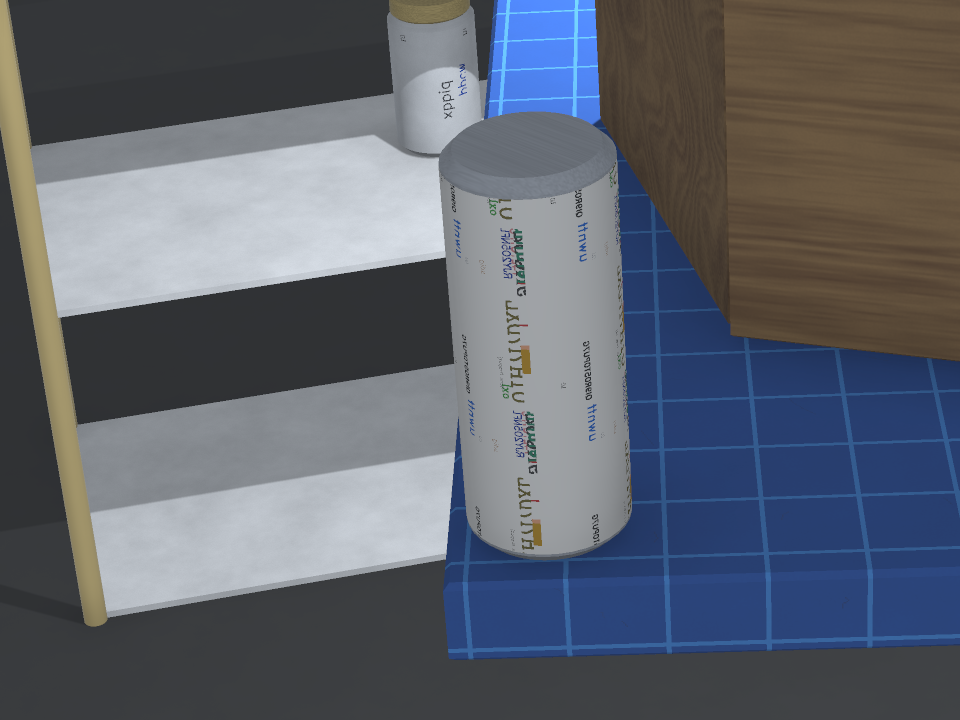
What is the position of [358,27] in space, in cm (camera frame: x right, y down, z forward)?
(-13.8, -37.8, 306.0)

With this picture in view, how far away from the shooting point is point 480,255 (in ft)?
2.593

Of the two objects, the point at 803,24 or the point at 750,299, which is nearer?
the point at 803,24

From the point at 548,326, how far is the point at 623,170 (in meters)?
0.290

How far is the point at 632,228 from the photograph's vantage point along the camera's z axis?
1.034 m

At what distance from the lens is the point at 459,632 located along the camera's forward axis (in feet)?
2.770

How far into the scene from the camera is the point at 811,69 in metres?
0.891

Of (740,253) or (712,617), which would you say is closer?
(712,617)

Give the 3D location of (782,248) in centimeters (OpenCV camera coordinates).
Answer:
(10.4, -3.8, 92.8)

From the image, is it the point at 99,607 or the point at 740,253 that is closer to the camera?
the point at 740,253

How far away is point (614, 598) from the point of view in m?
0.836

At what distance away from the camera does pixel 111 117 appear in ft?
9.488

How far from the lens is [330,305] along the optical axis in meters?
2.499

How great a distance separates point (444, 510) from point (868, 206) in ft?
4.234

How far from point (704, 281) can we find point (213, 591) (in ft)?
3.825

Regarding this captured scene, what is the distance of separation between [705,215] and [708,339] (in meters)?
0.048

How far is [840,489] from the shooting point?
0.868m

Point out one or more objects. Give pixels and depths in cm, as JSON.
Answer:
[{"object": "can", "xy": [538, 332], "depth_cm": 79.8}]
